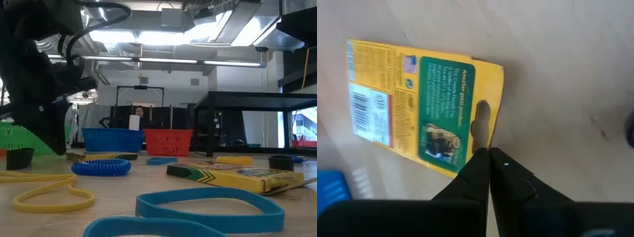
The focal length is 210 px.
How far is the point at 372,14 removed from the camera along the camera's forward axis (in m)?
0.13

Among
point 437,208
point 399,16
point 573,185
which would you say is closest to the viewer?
point 437,208

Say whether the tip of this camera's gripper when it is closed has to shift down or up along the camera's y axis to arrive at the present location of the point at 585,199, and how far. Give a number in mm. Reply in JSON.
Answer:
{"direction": "down", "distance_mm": 18}

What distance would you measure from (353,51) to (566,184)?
0.16 meters

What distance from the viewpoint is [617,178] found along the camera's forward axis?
92 millimetres

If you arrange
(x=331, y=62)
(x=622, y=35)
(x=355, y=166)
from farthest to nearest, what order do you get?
1. (x=355, y=166)
2. (x=331, y=62)
3. (x=622, y=35)

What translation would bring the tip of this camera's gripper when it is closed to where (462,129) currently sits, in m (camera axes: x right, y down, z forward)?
(-0.013, -0.014, 0.007)

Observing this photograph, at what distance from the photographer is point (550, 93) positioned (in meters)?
0.10

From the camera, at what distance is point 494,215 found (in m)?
0.13

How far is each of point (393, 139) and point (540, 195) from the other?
115 millimetres

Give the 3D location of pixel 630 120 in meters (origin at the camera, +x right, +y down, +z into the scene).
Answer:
(0.060, 0.001, 0.085)

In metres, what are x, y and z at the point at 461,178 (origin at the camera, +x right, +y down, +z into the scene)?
(-0.005, 0.020, 0.071)

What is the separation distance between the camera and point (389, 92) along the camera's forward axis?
0.14m

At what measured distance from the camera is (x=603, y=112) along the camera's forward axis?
0.291 ft

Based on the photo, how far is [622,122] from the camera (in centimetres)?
8.7

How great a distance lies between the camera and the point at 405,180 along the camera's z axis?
161 mm

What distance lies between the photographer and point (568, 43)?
88 millimetres

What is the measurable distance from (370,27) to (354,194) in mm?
159

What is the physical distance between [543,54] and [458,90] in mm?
44

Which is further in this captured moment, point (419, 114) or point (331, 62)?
point (331, 62)

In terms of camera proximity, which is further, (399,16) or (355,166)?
(355,166)

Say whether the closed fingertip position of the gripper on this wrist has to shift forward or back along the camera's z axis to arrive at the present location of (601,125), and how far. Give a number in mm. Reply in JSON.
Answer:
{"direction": "back", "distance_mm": 19}

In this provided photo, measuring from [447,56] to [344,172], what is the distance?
171mm

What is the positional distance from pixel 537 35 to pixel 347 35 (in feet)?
0.44

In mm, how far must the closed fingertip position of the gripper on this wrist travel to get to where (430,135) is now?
40

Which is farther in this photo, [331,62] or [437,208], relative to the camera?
[331,62]

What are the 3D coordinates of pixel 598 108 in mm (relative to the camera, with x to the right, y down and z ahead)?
(50, -4, 89)
